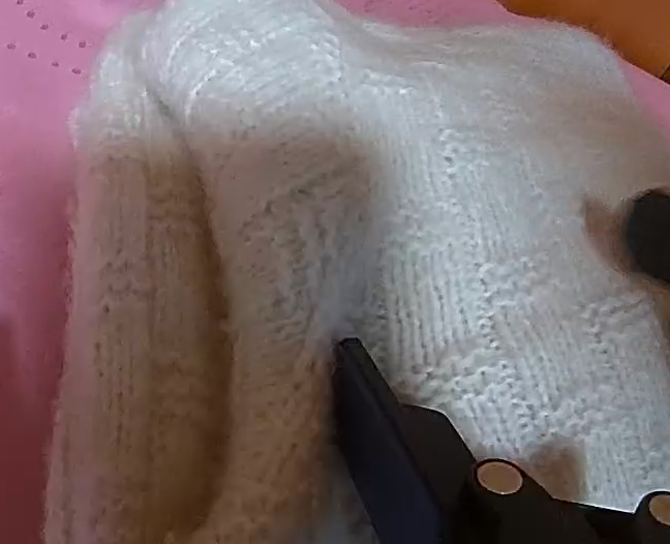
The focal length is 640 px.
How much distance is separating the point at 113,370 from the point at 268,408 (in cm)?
3.1

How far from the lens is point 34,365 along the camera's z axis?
5.79 inches

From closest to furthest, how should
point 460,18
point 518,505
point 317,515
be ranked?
point 518,505, point 317,515, point 460,18

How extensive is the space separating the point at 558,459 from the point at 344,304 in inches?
2.29

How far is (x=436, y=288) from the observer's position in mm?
142

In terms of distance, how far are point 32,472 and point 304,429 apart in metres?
0.070

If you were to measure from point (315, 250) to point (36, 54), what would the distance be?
0.486ft

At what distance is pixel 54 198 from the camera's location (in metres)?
0.176

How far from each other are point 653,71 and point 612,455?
0.586 m

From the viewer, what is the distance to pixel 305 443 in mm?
112

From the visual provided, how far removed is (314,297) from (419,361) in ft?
0.086

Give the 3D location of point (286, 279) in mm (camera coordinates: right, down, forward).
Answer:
(-10, 2, 129)

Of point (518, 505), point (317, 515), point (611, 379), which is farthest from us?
point (611, 379)

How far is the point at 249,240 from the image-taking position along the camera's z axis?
13.4 cm

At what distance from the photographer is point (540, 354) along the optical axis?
13.7cm

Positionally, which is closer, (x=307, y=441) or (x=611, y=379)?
(x=307, y=441)

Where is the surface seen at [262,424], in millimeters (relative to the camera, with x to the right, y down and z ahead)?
(-12, 28, 114)

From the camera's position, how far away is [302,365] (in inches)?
4.75

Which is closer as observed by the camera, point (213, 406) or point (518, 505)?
point (518, 505)

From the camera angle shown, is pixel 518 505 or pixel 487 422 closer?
pixel 518 505

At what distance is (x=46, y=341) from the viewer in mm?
152

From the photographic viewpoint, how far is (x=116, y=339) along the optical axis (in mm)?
122

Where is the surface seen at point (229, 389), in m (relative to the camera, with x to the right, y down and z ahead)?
(-0.020, 0.023, 0.122)
